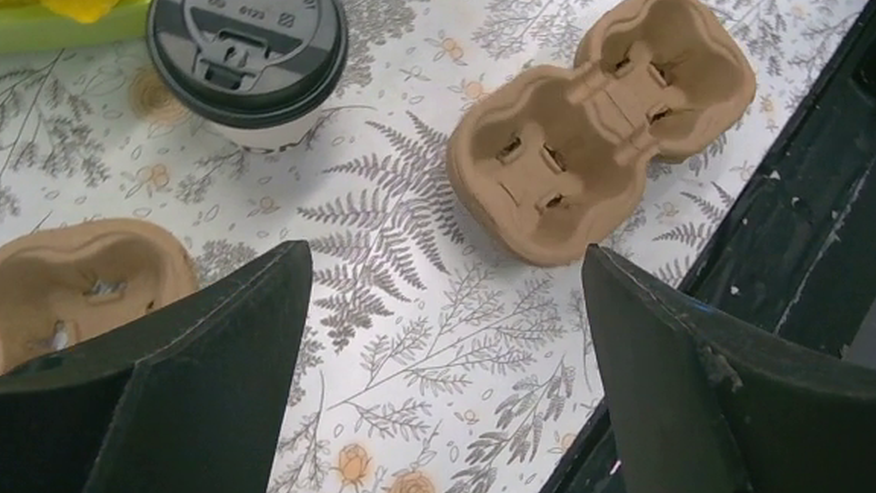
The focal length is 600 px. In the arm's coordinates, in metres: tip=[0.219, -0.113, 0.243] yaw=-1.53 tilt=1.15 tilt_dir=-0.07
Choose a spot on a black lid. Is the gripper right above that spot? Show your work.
Black lid: at (245, 25)
Going straight down, the gripper lands at: (366, 309)
Gap right in the image ~ -0.069 m
Gap up in the image ~ 0.117 m
Image right, in the arm's axes = (cos(yaw), sin(yaw)) = (cos(-1.53), sin(-1.53)) = (0.041, -0.999)
Image up, in the arm's axes = (-sin(yaw), cos(yaw)) = (0.999, 0.041)
Move = gap right * image right + gap up * image up = -0.069 * (0.041, -0.999) + 0.117 * (0.999, 0.041) = (0.114, 0.074) m
Target = tip + move = (0.219, -0.113) + (0.114, 0.074) = (0.333, -0.039) m
Distance to move = sqrt(0.114**2 + 0.074**2) = 0.136 m
Lined up (within 0.02 m)? 0.136 >= 0.02, so no
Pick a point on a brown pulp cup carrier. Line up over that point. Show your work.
Brown pulp cup carrier: at (549, 157)
Going straight down, the gripper lands at: (366, 309)
Gap right in the image ~ 0.112 m
Gap up in the image ~ 0.098 m
Image right, in the arm's axes = (cos(yaw), sin(yaw)) = (cos(-1.53), sin(-1.53)) = (0.041, -0.999)
Image up, in the arm's axes = (-sin(yaw), cos(yaw)) = (0.999, 0.041)
Move = gap right * image right + gap up * image up = 0.112 * (0.041, -0.999) + 0.098 * (0.999, 0.041) = (0.102, -0.108) m
Target = tip + move = (0.219, -0.113) + (0.102, -0.108) = (0.321, -0.221) m
Distance to move = sqrt(0.102**2 + (-0.108)**2) = 0.149 m
Lined up before moving (within 0.02 m)? 0.149 >= 0.02, so no
